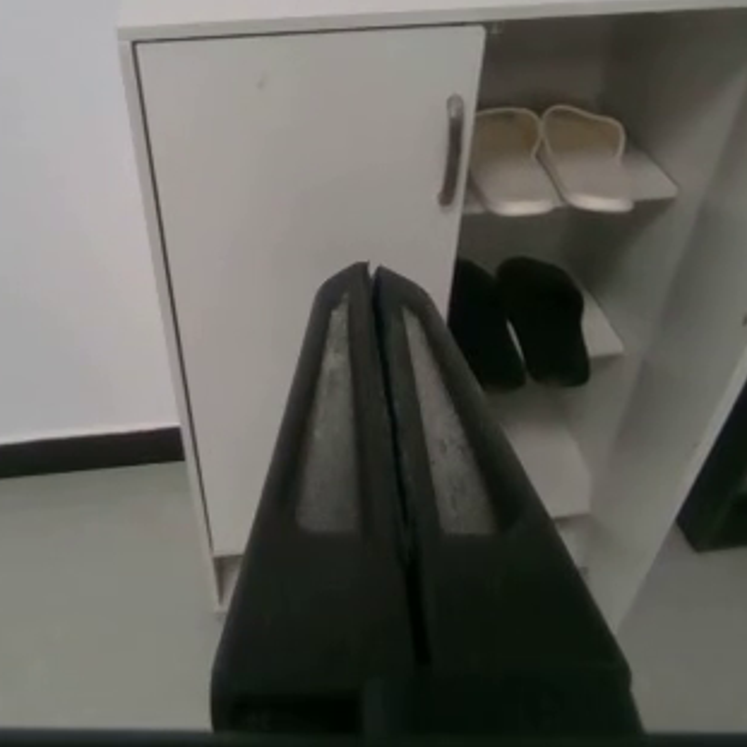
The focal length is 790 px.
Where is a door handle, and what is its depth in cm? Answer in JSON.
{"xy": [457, 102], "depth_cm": 66.0}
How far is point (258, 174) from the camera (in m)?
0.682
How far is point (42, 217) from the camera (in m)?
1.049
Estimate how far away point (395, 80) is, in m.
0.644
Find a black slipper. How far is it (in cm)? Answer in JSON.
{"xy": [541, 296], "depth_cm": 105.0}
